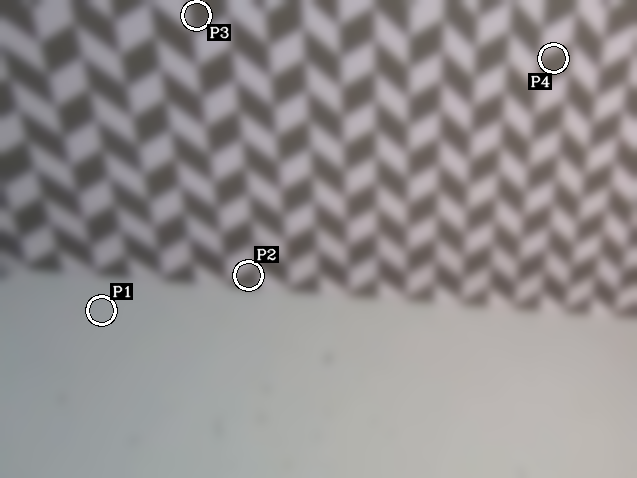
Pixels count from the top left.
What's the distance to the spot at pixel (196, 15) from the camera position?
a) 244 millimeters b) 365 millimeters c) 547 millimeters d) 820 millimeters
c
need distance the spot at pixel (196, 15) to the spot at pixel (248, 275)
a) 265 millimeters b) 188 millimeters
b
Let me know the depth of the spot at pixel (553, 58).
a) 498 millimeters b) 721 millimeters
a
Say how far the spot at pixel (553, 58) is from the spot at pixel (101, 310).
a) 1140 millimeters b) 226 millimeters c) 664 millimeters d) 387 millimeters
d
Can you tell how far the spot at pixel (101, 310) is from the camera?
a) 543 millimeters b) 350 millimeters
a
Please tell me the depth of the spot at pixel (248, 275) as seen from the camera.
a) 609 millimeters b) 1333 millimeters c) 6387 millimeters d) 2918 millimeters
a
